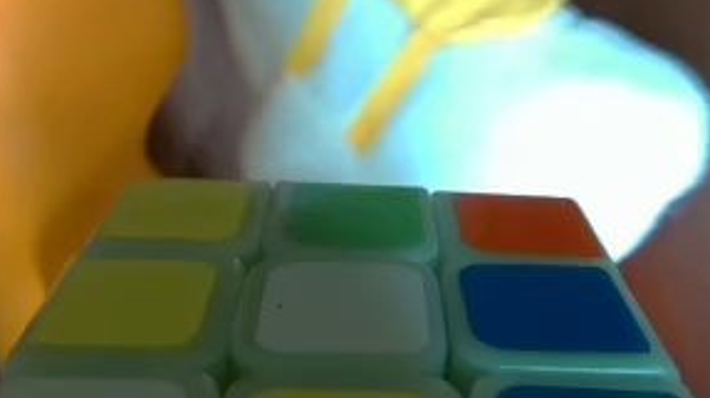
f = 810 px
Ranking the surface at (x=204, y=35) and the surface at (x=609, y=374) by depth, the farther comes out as the surface at (x=204, y=35).
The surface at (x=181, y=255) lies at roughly 0.092 m from the camera.
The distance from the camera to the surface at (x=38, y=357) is 0.077 m.
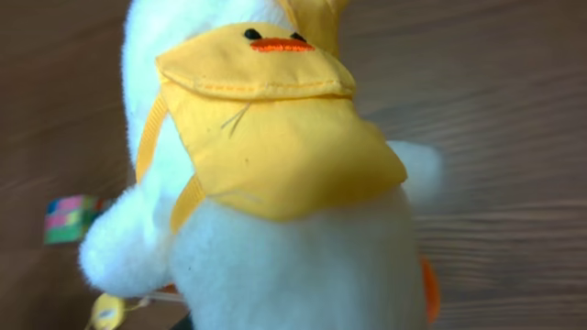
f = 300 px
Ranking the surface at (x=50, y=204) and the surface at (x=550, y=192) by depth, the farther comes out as the surface at (x=50, y=204).
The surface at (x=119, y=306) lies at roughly 0.393 m from the camera.
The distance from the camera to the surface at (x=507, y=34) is 0.304 m.
